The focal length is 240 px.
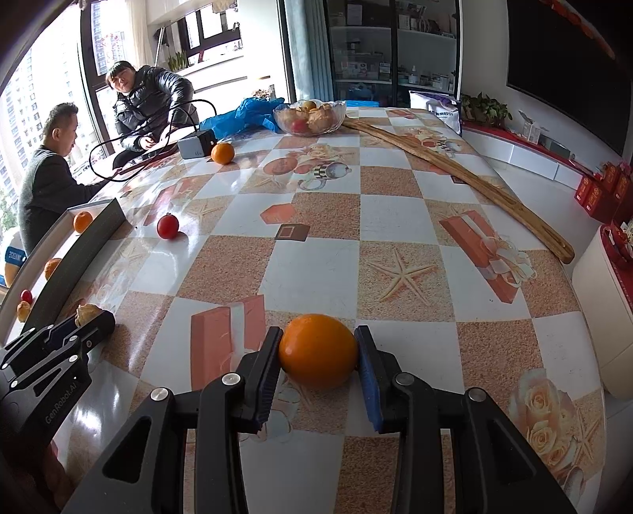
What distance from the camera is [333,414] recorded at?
0.331 ft

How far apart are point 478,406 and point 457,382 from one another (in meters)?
0.06

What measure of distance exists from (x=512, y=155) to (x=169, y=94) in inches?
92.63

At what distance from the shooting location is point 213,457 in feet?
0.14

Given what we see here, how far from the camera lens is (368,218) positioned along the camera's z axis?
0.19 m

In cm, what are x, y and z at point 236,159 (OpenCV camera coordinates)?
(-11.7, -15.8, 31.0)

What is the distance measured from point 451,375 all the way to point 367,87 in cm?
187.0

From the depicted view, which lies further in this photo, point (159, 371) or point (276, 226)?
point (276, 226)

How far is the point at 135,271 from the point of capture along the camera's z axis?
17.5 cm

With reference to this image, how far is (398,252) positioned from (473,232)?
0.08 metres

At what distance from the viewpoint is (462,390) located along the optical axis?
10.0 cm

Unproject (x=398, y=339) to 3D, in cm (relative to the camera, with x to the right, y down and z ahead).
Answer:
(4.3, 3.8, 12.4)

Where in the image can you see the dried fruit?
[88,312]

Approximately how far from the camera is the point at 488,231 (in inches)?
6.85

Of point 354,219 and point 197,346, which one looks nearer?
point 197,346

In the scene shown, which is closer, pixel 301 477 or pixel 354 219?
pixel 301 477

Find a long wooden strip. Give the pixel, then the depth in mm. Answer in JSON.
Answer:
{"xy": [459, 174], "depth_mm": 226}

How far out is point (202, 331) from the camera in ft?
0.44

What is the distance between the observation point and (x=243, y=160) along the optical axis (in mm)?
303
